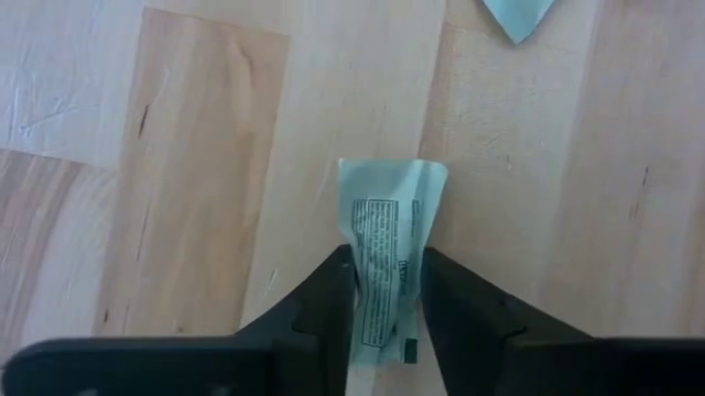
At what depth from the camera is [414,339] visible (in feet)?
0.295

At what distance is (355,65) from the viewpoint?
0.088m

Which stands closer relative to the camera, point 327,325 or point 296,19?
point 327,325

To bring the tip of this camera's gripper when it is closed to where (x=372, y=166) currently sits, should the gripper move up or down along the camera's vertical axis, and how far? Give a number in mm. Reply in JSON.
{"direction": "up", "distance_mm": 28}

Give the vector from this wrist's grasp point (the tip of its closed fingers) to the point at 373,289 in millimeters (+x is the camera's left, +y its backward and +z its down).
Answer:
(6, 22, 3)

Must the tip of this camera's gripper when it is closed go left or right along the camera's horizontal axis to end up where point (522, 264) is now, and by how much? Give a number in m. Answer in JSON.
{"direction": "right", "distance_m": 0.034}

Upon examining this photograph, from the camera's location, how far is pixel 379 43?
88mm

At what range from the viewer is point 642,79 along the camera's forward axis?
0.296 ft

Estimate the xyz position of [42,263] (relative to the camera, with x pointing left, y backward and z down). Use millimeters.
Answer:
(81, -92, 16)

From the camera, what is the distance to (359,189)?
8.8cm

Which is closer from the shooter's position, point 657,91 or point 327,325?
point 327,325

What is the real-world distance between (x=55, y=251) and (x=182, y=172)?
3.9 centimetres

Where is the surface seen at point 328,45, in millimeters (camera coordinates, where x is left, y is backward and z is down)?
(7, -88, -38)

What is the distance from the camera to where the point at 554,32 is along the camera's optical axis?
0.291 feet

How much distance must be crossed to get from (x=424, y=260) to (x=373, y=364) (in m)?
0.029

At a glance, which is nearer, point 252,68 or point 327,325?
point 327,325

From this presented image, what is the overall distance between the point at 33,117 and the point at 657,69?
0.517 feet

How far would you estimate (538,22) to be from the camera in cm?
8.8

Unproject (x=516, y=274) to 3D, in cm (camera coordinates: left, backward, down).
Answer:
(-4.3, -9.5, 2.0)

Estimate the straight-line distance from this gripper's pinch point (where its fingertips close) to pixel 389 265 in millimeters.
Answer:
22

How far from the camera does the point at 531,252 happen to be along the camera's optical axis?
0.094m

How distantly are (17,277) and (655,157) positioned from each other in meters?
0.170

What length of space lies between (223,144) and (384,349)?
0.216 ft

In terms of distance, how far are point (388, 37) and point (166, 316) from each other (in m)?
0.092

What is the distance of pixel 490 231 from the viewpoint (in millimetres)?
93
